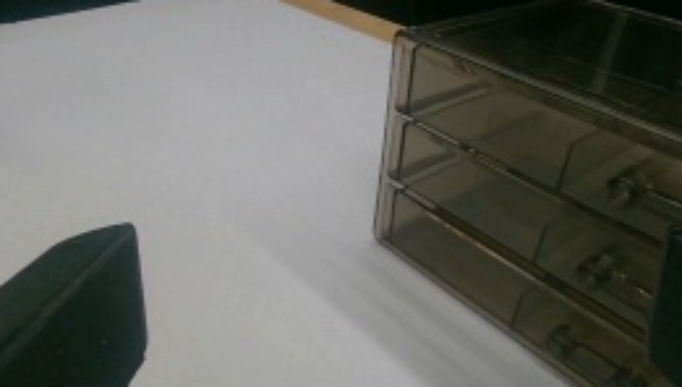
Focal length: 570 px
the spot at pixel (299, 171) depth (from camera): 33 centimetres
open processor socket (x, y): no open processor socket in view
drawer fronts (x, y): (617, 197)
